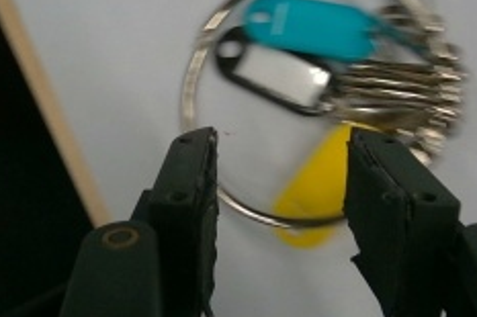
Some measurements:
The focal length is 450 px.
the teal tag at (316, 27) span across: 2 cm
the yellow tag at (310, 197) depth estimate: 15 cm
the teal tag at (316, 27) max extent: 5 cm
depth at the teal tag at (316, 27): 16 cm
